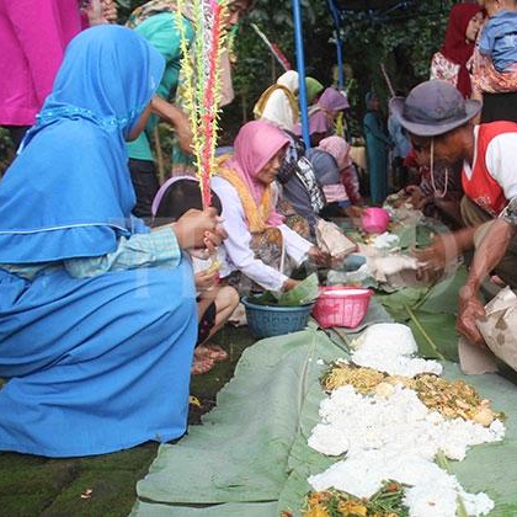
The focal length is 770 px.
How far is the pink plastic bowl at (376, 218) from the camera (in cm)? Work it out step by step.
Edge pixels: (360, 219), (390, 219)
Actual span ≈ 27.6 cm
Span in pixels = 390 - 360 = 30 px
Depth = focal length · actual span / span in pixels = 770 · 27.6 / 30 = 708.4 cm
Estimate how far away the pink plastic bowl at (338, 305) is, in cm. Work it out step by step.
Edge pixels: (313, 307), (369, 307)
Actual span ≈ 29.7 cm
Span in pixels = 369 - 313 = 56 px
Depth = focal length · actual span / span in pixels = 770 · 29.7 / 56 = 408.4 cm
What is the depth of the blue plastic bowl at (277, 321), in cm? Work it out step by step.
Edge pixels: (242, 304), (312, 310)
Actual span ≈ 36.0 cm
Span in pixels = √((312 - 242)² + (310 - 304)²) = 70 px
Depth = focal length · actual span / span in pixels = 770 · 36.0 / 70 = 396.0 cm
